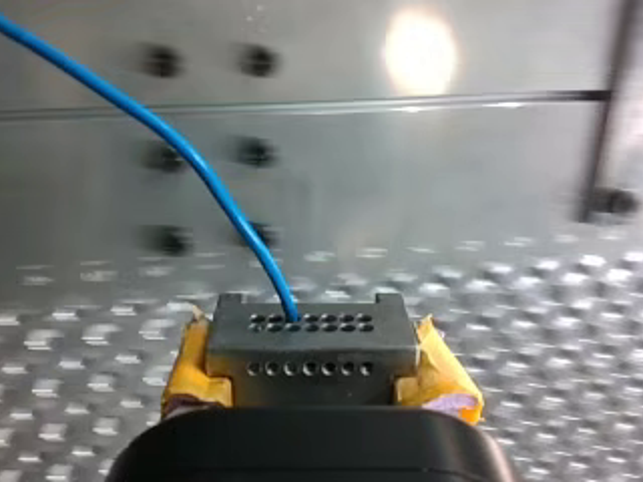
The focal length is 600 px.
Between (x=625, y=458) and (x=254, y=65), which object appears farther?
(x=625, y=458)

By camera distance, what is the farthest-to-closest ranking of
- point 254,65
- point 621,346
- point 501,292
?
point 621,346
point 501,292
point 254,65

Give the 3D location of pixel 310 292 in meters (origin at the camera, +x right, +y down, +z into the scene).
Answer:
(-0.004, 0.020, 0.231)

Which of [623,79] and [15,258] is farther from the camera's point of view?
[623,79]

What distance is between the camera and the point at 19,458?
0.752 feet

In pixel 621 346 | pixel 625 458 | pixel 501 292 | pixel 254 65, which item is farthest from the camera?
pixel 625 458

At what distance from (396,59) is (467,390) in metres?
0.129

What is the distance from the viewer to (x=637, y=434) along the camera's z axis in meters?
0.292

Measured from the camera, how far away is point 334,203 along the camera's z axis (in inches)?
8.71

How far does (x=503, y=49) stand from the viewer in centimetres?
21.4

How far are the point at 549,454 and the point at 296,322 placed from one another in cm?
21.1

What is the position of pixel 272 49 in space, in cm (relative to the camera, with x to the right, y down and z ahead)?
(-1.6, -6.2, 19.8)

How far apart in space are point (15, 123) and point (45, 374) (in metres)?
0.092

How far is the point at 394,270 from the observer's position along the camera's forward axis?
0.772 feet

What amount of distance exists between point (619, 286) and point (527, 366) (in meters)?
0.051

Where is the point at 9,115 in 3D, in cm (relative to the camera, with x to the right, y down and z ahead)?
(-9.8, -3.9, 18.9)

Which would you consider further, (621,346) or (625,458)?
(625,458)

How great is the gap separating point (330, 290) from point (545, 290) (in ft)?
0.299

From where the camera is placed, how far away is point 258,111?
20.4cm

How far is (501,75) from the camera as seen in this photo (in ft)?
0.714

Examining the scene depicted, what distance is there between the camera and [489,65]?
0.706 feet

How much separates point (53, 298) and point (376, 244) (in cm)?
11.9

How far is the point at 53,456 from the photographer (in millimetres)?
232
